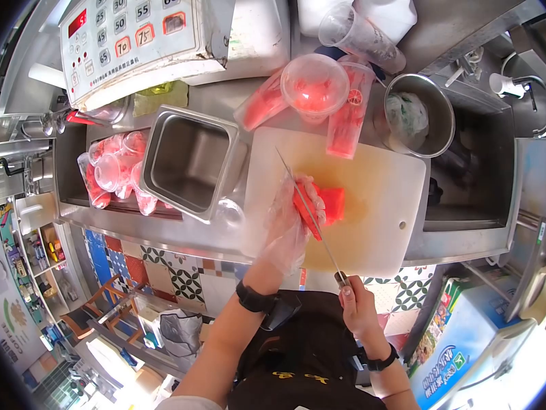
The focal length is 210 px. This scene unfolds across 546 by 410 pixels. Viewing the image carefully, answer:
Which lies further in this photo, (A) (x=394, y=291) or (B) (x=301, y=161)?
(A) (x=394, y=291)

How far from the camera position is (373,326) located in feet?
0.934

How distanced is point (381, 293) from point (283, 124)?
1.496 metres

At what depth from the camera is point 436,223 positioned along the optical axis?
1.330ft

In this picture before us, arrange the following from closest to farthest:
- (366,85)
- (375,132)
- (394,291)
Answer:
(366,85) → (375,132) → (394,291)

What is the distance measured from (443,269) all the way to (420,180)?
142.7cm

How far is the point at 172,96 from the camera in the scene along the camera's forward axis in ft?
1.420

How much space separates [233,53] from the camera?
27.0 cm

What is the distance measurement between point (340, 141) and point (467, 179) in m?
0.604

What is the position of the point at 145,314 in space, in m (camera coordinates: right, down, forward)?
(-1.224, 1.044, 1.527)

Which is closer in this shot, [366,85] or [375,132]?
[366,85]

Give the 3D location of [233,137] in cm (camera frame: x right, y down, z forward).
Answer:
(-5.9, -9.7, 28.9)

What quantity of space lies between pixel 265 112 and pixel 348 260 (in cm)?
35.3

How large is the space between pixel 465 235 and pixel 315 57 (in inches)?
22.83

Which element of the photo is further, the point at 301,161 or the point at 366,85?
the point at 301,161

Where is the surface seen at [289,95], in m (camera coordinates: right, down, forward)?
(0.018, -0.131, 0.226)

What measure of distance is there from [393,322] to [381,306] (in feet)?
0.912

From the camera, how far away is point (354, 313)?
0.955 feet

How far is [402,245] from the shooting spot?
1.350ft

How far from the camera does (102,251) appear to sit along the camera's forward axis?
197.1 cm

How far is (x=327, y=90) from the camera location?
8.14 inches

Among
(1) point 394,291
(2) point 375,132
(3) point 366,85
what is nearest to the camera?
(3) point 366,85

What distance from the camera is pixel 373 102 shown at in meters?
0.363
